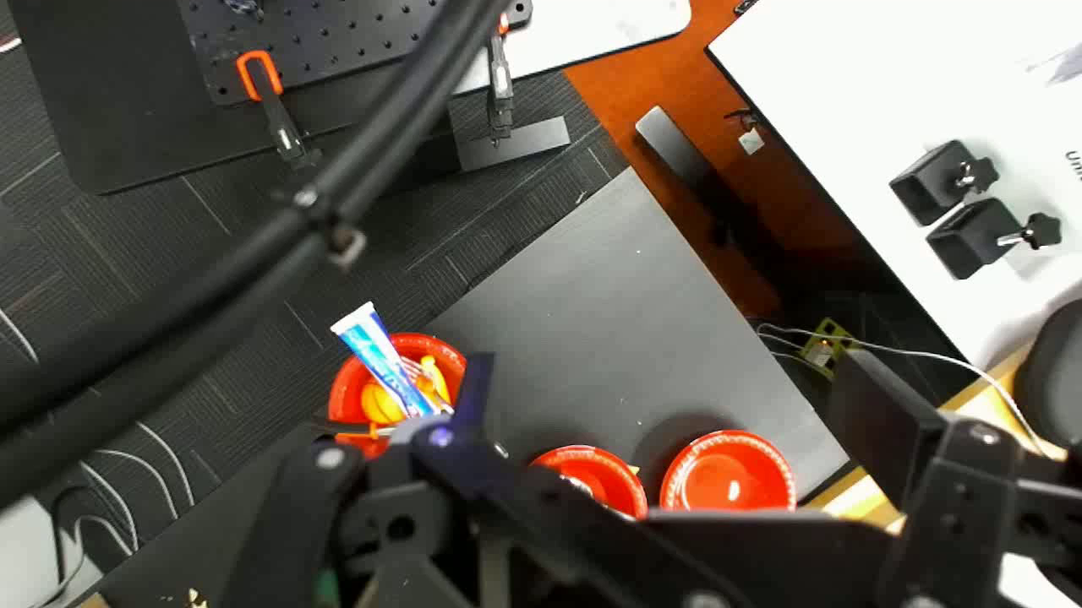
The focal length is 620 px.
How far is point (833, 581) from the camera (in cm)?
8.3
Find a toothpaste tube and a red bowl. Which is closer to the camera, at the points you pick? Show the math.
Toothpaste tube: at (362, 332), depth: about 68.6 cm
Red bowl: at (730, 474), depth: about 82.7 cm
Depths: 68.6 < 82.7
Answer: toothpaste tube
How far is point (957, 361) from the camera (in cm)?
99.5
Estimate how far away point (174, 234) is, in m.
1.407
